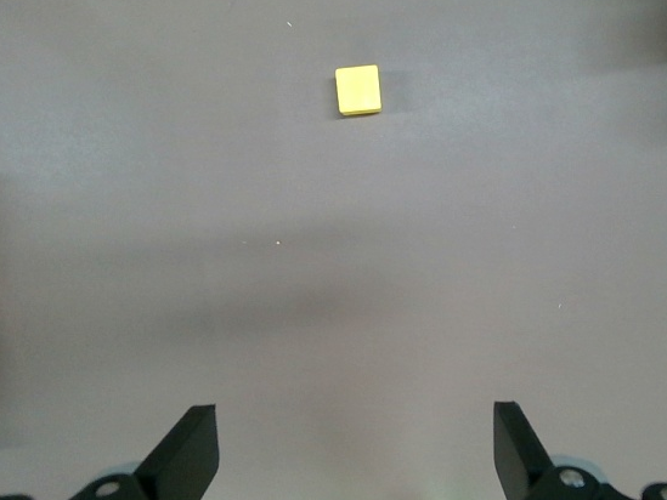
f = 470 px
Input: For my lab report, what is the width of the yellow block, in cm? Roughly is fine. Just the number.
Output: 5
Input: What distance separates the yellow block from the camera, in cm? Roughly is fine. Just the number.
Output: 55
